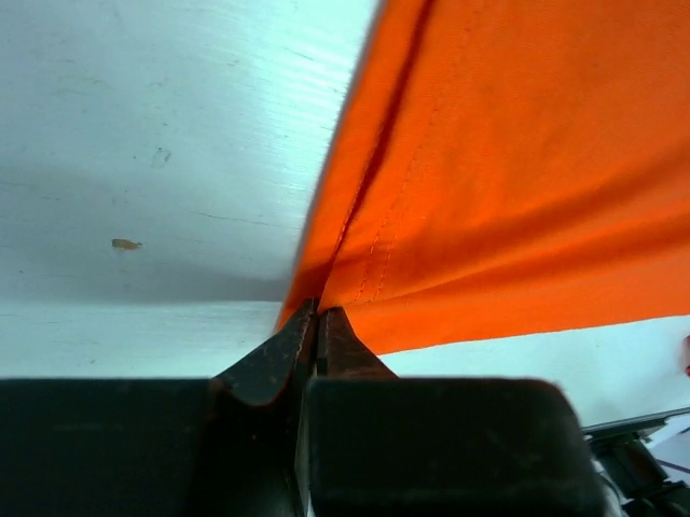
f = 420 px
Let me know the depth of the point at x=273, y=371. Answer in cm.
8.4 cm
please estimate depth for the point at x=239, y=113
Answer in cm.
9.8 cm
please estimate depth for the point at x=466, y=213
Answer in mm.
142 mm
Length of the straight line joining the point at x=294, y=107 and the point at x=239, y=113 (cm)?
1.3 cm
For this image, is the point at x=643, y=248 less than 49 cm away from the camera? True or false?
true
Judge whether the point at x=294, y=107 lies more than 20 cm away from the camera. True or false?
false
